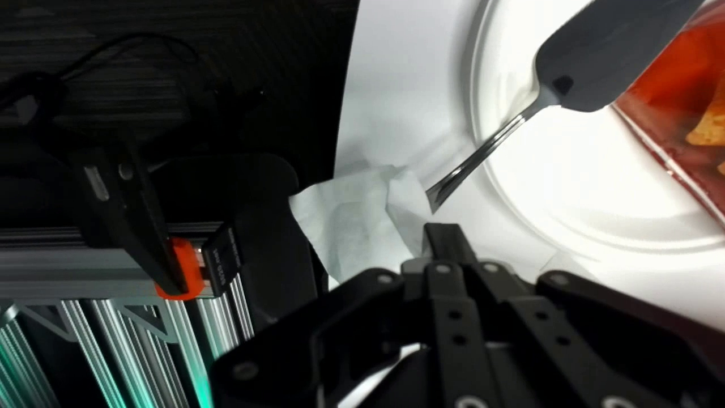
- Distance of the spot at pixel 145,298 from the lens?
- 275 mm
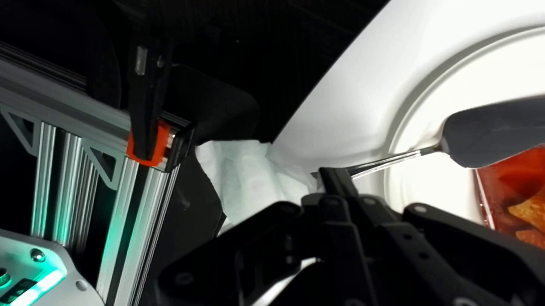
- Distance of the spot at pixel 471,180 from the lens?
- 273 mm
